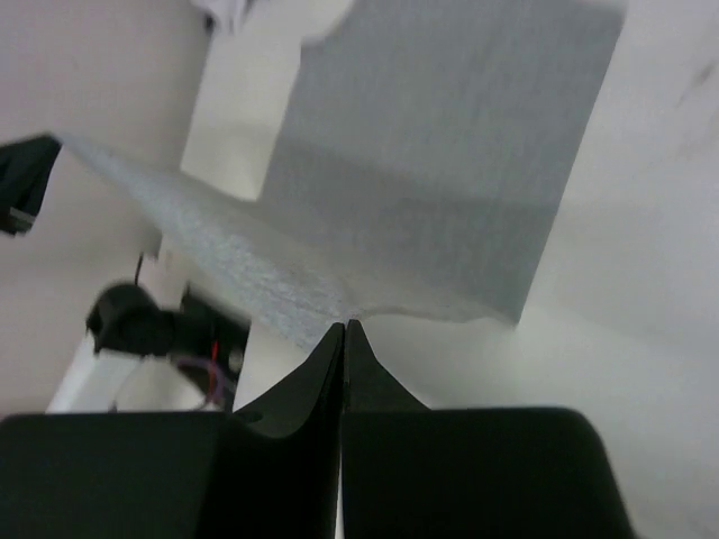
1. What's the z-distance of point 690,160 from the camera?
Close to 257 millimeters.
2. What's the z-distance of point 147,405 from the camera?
Close to 707 millimeters.
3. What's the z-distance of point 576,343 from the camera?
Close to 285 millimeters.
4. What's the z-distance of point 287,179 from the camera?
Close to 535 millimeters.
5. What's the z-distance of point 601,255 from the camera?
Close to 282 millimeters.
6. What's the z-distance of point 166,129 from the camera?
Close to 789 millimeters.
